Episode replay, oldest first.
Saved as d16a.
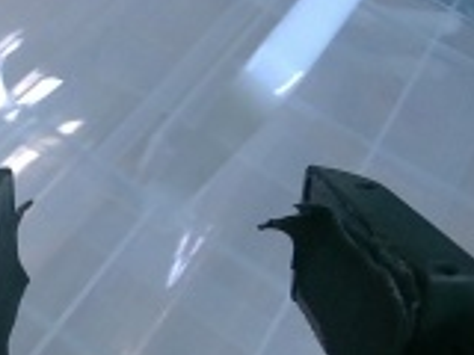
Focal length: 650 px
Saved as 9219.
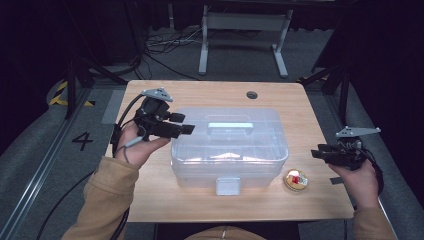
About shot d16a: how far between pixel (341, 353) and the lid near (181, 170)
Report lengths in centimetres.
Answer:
about 31.5 centimetres
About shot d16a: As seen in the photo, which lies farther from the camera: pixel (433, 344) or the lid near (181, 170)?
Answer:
the lid near (181, 170)
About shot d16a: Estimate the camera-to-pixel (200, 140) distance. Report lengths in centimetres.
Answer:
about 42.7 centimetres
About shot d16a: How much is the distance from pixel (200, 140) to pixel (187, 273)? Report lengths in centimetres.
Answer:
about 9.9 centimetres
